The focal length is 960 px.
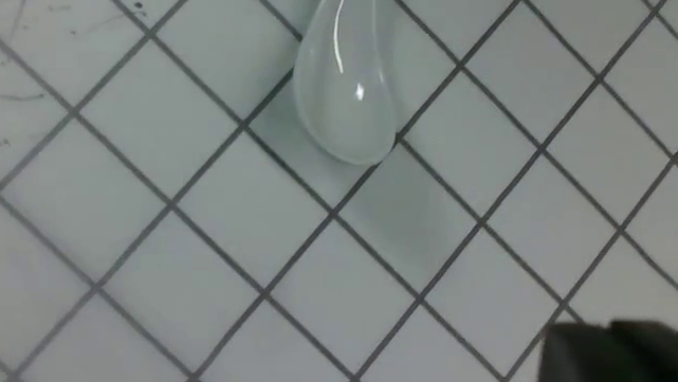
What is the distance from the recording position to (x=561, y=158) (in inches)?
16.29

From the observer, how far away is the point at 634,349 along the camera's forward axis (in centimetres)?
11.4

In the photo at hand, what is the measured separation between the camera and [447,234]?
1.285ft

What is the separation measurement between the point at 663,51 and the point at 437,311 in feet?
0.515

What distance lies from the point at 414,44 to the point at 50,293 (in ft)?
0.562

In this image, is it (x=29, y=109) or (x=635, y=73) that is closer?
(x=29, y=109)

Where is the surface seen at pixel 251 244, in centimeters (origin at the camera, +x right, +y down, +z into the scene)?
(-3.3, 2.0, 35.8)

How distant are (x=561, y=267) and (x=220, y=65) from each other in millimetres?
168

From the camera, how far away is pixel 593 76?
1.380 feet

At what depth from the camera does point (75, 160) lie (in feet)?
1.089

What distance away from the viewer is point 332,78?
1.175ft

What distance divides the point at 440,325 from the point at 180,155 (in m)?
0.126

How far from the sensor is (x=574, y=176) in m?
0.417

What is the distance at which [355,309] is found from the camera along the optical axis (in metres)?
0.375

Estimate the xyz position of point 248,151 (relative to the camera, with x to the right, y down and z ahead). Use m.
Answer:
(-0.034, -0.015, 0.358)

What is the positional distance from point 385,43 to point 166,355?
147mm

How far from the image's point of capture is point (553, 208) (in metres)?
0.412

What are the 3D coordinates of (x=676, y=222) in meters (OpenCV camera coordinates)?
(0.146, 0.013, 0.437)

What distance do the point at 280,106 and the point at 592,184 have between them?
0.144 m
